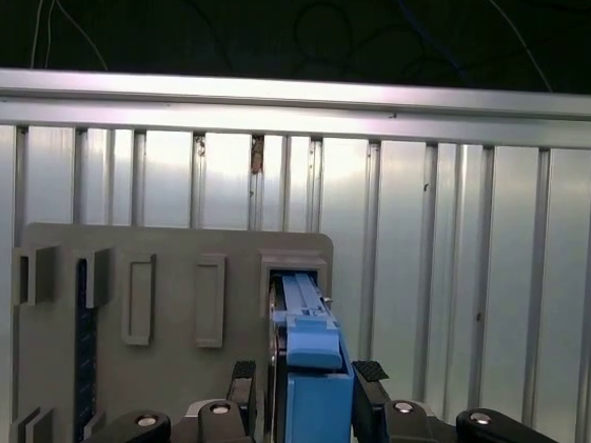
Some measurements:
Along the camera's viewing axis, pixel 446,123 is 29 cm out.
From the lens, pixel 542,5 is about 114 cm away.
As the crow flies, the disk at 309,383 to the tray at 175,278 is 17 cm.
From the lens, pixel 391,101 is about 29 cm away.
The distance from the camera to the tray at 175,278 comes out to 27 cm.
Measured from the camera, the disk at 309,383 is 12 cm away.
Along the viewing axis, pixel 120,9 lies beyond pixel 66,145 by 80 cm.
